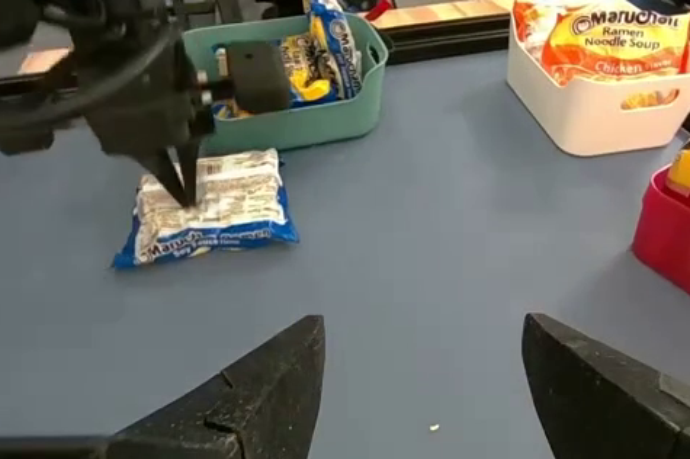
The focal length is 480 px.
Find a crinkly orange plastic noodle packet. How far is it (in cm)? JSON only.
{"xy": [615, 42], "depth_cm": 46.2}
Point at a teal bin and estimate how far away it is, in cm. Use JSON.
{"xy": [304, 125], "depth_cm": 45.4}
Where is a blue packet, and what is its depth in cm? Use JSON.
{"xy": [330, 31], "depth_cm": 42.1}
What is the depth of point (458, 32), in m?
0.643
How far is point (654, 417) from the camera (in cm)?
6.4
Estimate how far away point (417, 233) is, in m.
0.400
